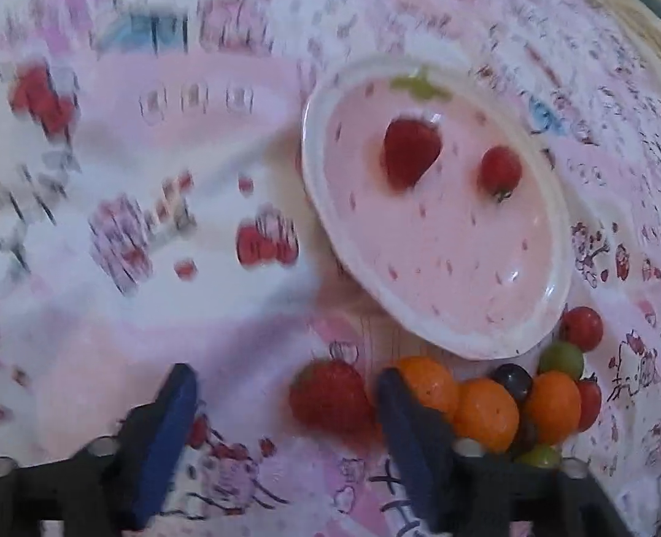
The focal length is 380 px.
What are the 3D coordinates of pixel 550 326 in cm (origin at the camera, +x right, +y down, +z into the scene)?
(13.2, 3.3, 19.7)

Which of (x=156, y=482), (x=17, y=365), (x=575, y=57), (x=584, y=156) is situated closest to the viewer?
(x=156, y=482)

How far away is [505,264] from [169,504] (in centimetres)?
23.2

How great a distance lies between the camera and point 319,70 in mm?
202

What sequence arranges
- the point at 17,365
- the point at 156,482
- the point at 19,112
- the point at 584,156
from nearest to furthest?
1. the point at 156,482
2. the point at 17,365
3. the point at 19,112
4. the point at 584,156

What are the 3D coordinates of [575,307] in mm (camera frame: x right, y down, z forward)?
(180, 26, 232)

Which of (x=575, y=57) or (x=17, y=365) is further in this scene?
(x=575, y=57)

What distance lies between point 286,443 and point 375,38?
0.838 ft

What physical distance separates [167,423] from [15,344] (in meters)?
0.080

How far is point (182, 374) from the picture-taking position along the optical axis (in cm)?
10.5

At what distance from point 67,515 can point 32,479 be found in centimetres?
1.8

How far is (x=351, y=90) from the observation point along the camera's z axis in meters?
0.206

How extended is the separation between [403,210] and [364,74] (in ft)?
0.288

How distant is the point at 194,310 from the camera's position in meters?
0.141

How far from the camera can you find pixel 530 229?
0.244 metres

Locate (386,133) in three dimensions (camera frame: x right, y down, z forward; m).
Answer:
(0.034, -0.078, 0.209)

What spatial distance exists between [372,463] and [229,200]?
0.454 feet

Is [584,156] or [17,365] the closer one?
[17,365]

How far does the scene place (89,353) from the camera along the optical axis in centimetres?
11.7

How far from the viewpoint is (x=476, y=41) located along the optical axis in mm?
283

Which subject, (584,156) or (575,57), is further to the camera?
(575,57)

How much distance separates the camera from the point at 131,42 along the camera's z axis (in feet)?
0.526

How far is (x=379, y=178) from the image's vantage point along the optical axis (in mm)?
212
